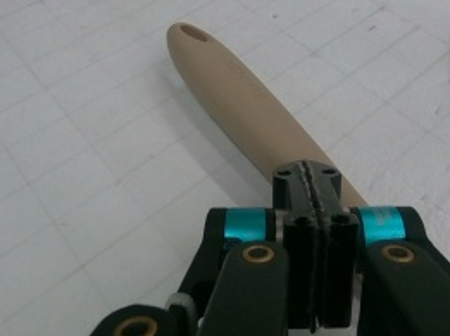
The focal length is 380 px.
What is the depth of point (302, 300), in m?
0.075
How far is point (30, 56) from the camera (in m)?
0.161
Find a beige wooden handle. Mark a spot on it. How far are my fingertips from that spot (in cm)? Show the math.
Where the fingertips would meet: at (294, 202), depth ≈ 11.2 cm
Beige wooden handle: at (233, 95), depth ≈ 11.8 cm
Ahead = object depth - fingertip depth = 11.8 - 11.2 = 0.6 cm
Right of the fingertips ≈ -1.9 cm
Down from the fingertips ≈ -3.3 cm
Straight-line distance = sqrt(ahead^2 + right^2 + down^2) = sqrt(0.6^2 + (-1.9)^2 + (-3.3)^2) = 3.9 cm
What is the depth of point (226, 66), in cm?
12.7
